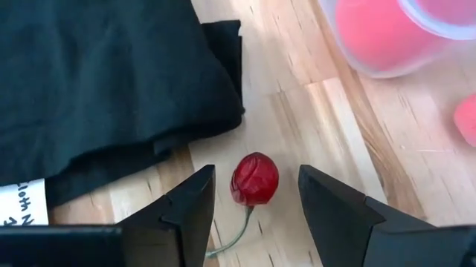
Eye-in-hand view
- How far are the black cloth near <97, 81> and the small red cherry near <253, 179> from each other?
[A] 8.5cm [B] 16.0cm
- A
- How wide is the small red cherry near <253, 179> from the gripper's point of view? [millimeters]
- 21mm.
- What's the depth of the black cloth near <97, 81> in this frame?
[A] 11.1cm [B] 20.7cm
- A
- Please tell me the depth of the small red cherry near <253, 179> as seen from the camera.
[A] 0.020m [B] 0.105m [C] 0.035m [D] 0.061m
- B
